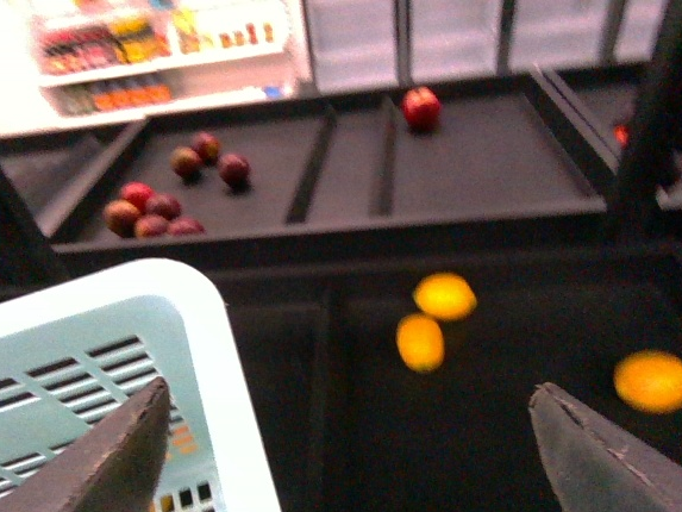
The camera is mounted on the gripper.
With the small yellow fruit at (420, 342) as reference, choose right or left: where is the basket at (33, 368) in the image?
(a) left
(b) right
a

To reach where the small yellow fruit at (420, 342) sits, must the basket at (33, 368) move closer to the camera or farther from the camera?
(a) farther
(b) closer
a

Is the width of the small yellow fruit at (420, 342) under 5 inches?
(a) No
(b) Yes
b

